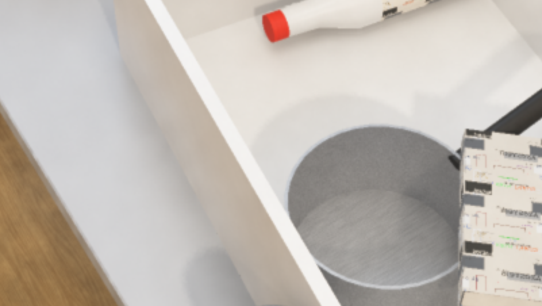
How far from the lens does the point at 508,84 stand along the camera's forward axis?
1269mm

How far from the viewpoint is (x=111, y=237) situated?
1.157 metres

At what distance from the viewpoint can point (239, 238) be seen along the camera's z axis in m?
1.084

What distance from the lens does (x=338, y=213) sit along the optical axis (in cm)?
116.7

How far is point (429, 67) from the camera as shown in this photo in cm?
128.3

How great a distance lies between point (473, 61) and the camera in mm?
1288

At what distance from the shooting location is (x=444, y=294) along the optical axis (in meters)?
1.048

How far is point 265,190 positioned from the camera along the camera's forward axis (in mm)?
981
